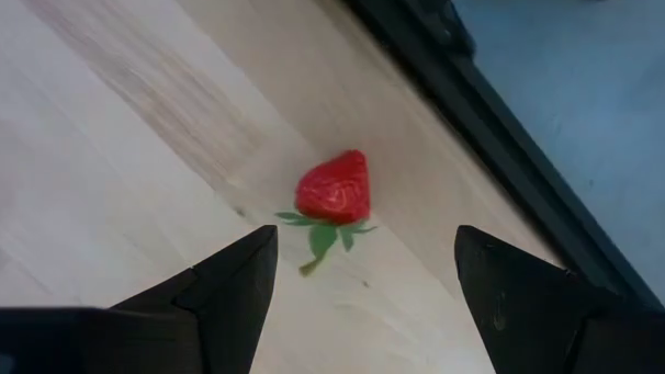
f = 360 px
1. If this photo were printed across a two-page spread, which page would the black frame rail at x=498, y=122 be on, left or right?
a: left
b: right
b
2. Looking at a see-through print of this image from the printed side, is the black frame rail at x=498, y=122 to the left or right of the red strawberry at x=336, y=188?
a: right
b: left
a
